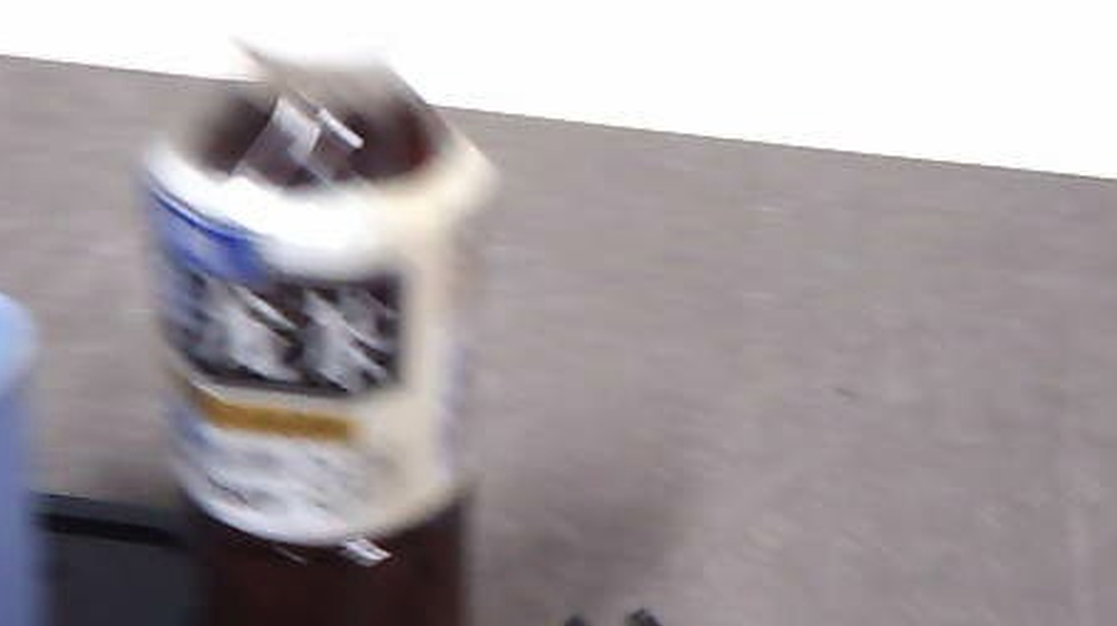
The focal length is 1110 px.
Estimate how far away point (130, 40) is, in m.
0.715
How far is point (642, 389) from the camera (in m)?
0.460
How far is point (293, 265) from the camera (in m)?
0.189
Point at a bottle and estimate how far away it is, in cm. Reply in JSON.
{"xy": [318, 214], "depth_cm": 18.7}
